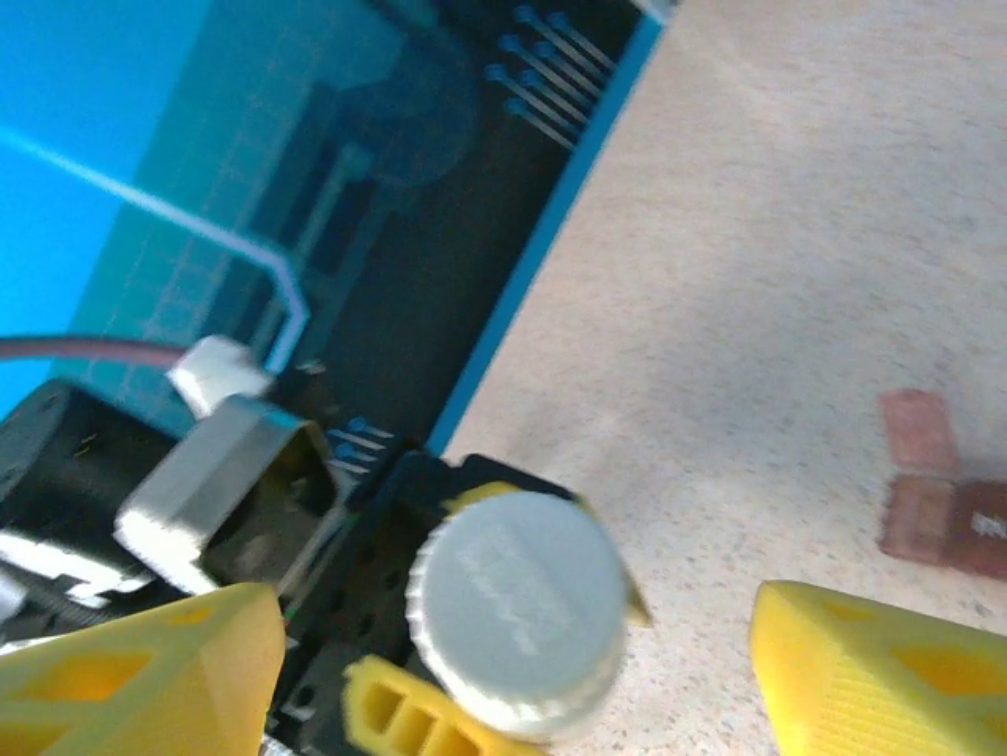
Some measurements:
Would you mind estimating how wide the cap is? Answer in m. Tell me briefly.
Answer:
I'd put it at 0.045 metres.
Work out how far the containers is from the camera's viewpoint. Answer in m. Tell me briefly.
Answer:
The containers sit about 0.268 metres away.
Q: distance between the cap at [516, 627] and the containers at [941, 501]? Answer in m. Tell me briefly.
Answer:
~0.245 metres
